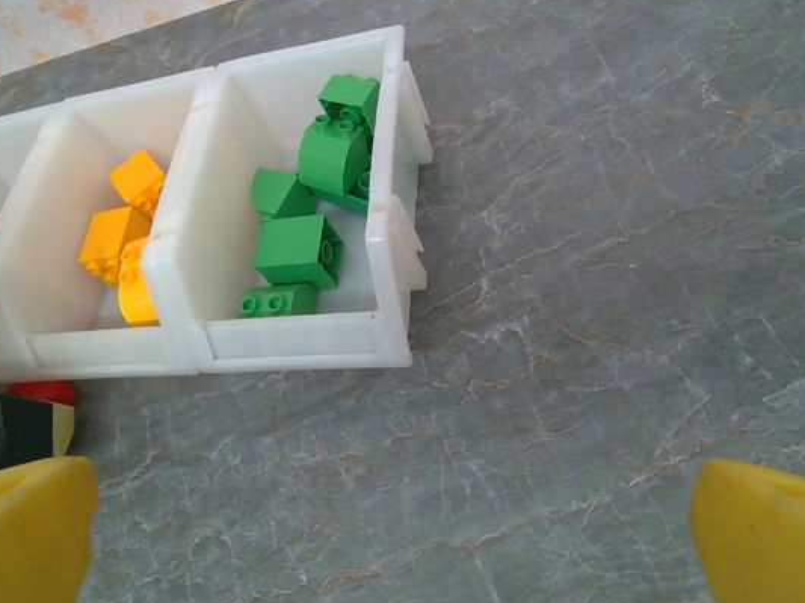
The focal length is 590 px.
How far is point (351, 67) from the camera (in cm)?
33.7
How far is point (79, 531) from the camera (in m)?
0.089
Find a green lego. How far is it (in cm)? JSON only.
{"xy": [299, 248], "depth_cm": 32.4}
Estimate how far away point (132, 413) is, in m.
0.351
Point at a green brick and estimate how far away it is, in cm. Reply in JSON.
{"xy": [295, 299], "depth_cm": 31.4}
